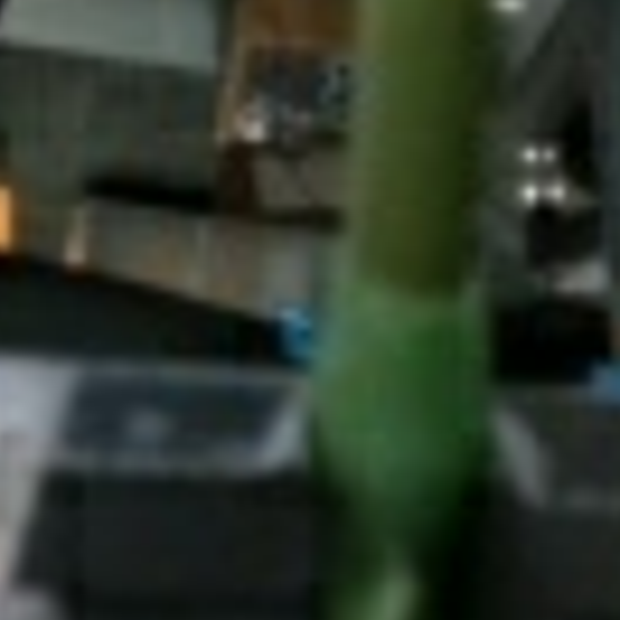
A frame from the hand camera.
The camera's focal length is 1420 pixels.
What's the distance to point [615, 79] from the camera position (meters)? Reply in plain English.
Point [615, 79] appears at a camera distance of 1.22 m.
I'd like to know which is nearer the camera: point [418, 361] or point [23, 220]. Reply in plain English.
In the depth comparison of point [418, 361] and point [23, 220], the closer one is point [418, 361].
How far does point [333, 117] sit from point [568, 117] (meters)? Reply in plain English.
Measured point to point, point [568, 117] and point [333, 117] are 0.48 m apart.
